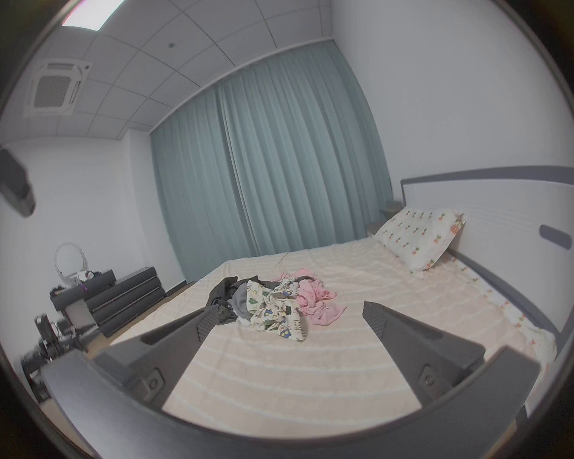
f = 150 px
Euclidean distance the surface at 410,164 to the surface at 175,261 (m) ... 3.41
the surface at 302,165 camera depth (m) ... 1.60
camera depth of the surface at 410,164 (m) ... 0.95
Euclidean distance the surface at 302,165 to the surface at 328,333 (m) ... 1.55
range the surface at 340,113 to the surface at 225,229 (m) ... 1.98
more distant: the surface at 340,186 or the surface at 175,261 ... surface at 175,261
